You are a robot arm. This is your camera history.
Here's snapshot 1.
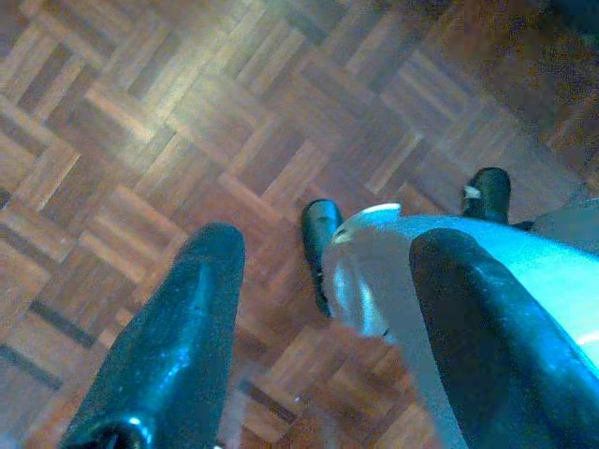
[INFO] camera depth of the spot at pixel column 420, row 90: 24.8 inches
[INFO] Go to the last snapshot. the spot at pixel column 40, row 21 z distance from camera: 23.8 inches
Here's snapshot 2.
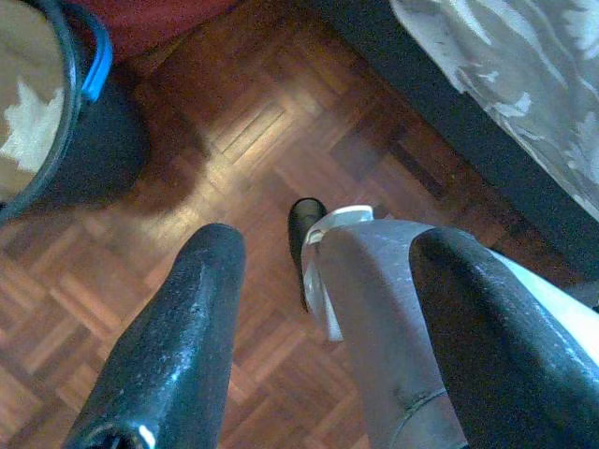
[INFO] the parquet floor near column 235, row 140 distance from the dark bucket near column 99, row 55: 10.9 inches
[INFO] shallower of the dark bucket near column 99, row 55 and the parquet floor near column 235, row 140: the dark bucket
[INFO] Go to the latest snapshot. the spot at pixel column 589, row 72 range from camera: 11.9 inches
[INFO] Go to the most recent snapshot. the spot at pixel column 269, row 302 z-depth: 25.4 inches
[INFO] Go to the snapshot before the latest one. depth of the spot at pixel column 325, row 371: 26.9 inches
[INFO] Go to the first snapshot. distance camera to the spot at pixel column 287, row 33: 24.2 inches
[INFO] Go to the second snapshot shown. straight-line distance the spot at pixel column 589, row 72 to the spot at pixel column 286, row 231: 17.5 inches
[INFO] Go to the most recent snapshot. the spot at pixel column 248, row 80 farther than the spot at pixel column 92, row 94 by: 10.9 inches
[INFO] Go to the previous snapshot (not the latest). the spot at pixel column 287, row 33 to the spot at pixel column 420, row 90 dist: 9.4 inches
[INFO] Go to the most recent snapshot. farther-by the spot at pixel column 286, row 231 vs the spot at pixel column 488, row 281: 22.3 inches
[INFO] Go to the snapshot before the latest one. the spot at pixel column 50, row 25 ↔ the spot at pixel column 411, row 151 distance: 24.4 inches
